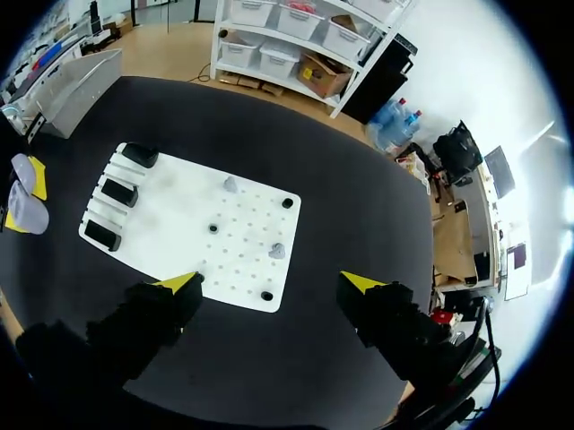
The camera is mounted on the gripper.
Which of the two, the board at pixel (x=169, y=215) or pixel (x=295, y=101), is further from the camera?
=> pixel (x=295, y=101)
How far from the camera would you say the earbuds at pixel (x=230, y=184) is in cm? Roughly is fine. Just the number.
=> 21
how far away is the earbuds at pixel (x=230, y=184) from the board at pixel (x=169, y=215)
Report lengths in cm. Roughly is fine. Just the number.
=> 9
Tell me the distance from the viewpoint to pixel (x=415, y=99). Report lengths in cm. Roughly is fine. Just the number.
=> 130
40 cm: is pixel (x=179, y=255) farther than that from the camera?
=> No
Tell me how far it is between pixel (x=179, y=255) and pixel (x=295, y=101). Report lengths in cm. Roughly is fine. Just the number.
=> 164
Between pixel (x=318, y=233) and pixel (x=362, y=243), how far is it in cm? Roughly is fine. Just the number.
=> 8
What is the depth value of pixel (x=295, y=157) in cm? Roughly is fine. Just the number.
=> 29
